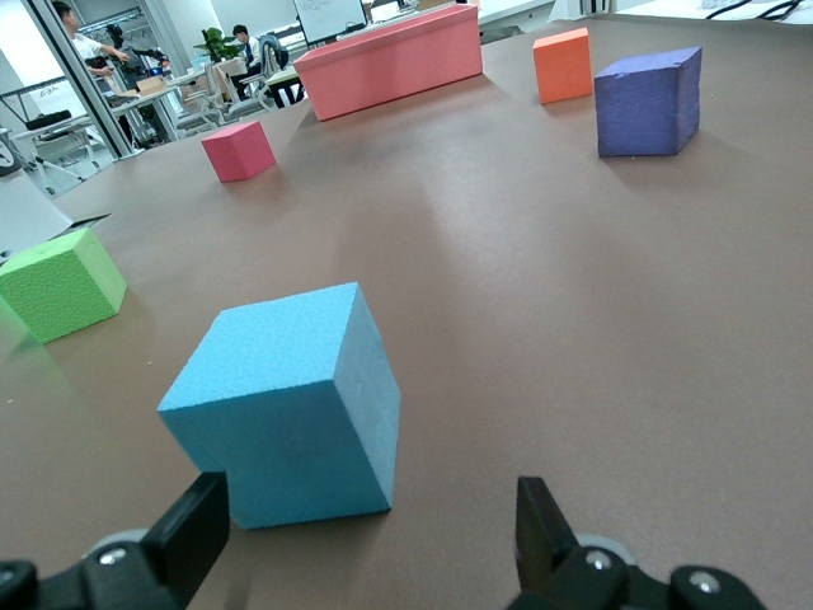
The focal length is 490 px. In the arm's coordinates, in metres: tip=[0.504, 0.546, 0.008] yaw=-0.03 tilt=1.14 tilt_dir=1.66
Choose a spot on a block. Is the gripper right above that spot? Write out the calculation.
Block: pixel (285, 408)
Where the gripper would land: (377, 486)
Gap right in the image ≈ -0.018 m
Gap up in the image ≈ 0.003 m
Image right, in the arm's axes = (cos(yaw), sin(yaw)) = (cos(-0.03), sin(-0.03)) = (1.000, -0.030)
Image up, in the arm's axes = (-sin(yaw), cos(yaw)) = (0.030, 1.000)
Move = gap right × image right + gap up × image up = -0.018 × (1.000, -0.030) + 0.003 × (0.030, 1.000) = (-0.018, 0.004) m
Goal = tip + move = (0.504, 0.546) + (-0.018, 0.004) = (0.486, 0.550) m
Length of the move = √((-0.018)² + 0.004²) = 0.018 m
Lined up (within 0.02 m)? 0.018 < 0.02, so yes
